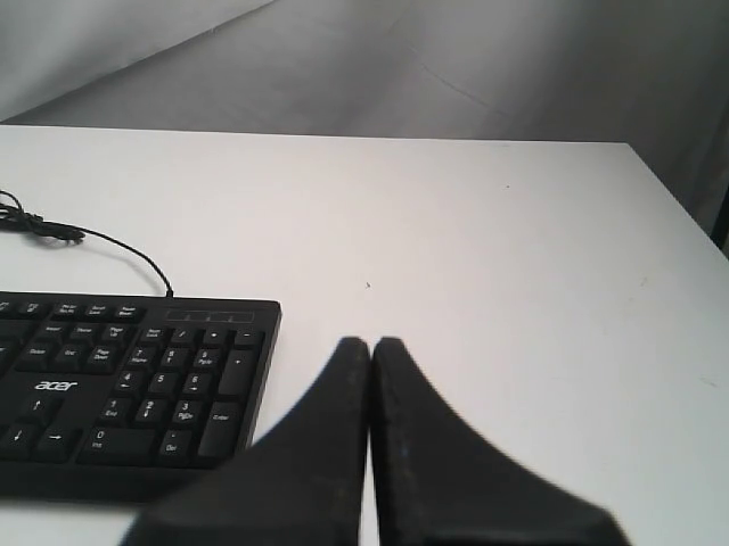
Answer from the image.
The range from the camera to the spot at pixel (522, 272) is 46.1 centimeters.
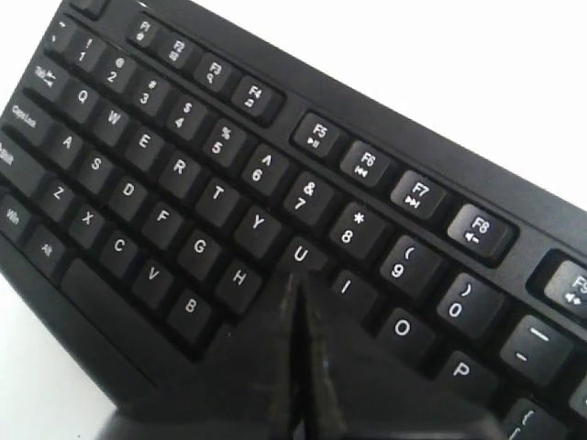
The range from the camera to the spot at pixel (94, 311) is 17.5 centimeters.
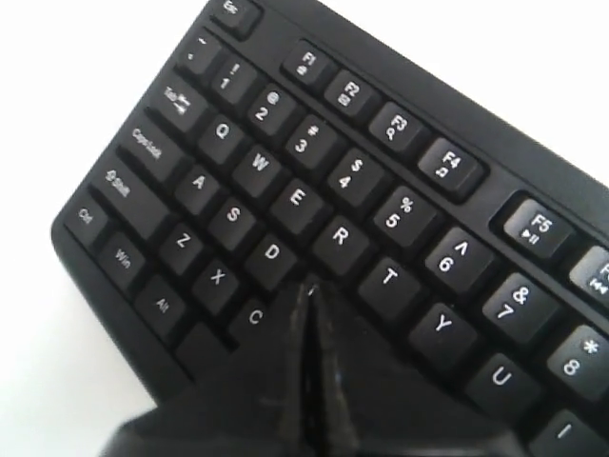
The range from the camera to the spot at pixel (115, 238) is 17.5 centimeters.
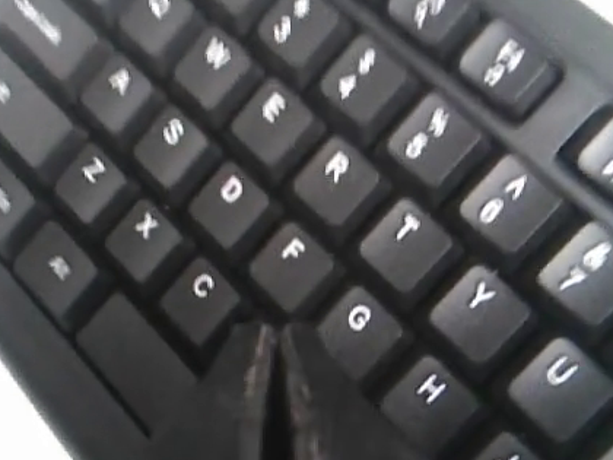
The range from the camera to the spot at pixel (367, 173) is 14.7 centimeters.
